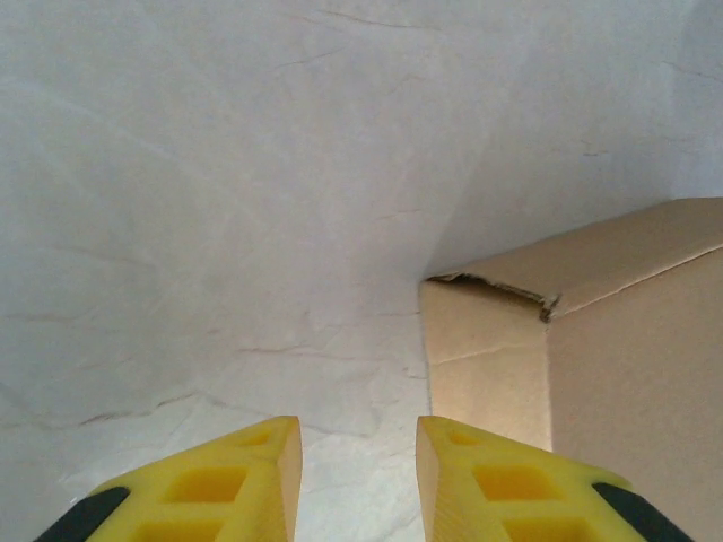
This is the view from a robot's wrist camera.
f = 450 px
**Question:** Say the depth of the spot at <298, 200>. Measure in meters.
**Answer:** 0.127 meters

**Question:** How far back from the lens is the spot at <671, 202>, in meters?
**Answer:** 0.208 meters

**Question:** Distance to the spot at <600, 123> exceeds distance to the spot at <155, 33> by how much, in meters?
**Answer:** 0.077 meters

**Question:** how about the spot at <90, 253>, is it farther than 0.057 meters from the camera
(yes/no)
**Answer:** Yes

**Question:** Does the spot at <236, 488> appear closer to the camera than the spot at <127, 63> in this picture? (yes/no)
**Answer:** Yes

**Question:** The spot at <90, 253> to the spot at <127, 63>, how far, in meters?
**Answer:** 0.046 meters

